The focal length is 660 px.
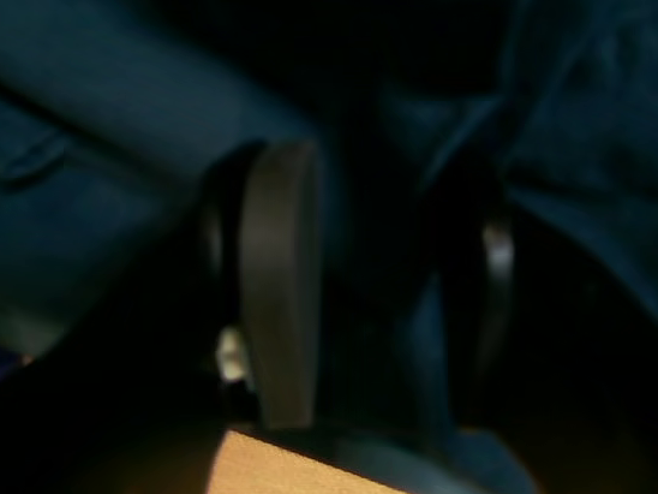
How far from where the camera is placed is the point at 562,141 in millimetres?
97

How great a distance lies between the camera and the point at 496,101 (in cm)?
9.7

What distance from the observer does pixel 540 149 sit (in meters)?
0.097

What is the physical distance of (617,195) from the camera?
98 millimetres

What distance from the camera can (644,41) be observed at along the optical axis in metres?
0.093

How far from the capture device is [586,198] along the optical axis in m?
0.098

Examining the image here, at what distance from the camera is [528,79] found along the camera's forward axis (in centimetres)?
9.7

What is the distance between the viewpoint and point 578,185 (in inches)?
3.84

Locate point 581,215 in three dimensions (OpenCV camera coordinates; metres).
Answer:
(0.039, -0.005, 0.098)

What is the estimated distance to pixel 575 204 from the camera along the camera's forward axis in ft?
0.322

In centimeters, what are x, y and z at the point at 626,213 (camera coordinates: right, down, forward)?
(4.6, -0.5, 9.8)

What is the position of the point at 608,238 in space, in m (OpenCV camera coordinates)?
(0.043, -0.001, 0.098)
